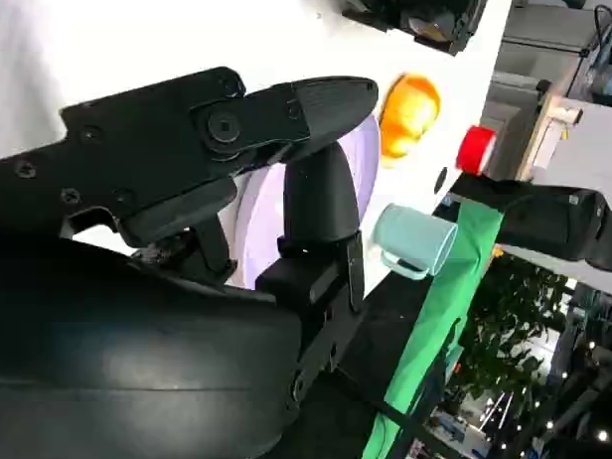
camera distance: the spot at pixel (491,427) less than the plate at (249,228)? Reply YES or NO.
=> NO.
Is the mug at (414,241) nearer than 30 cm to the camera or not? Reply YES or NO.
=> NO.
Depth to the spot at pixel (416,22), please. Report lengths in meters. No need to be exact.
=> ~0.24 m.
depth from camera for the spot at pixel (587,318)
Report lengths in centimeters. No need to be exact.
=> ~432 cm.
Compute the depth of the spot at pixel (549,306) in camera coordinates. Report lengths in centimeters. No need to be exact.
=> ~411 cm.
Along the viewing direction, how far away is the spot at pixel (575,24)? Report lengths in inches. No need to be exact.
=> ~89 in.
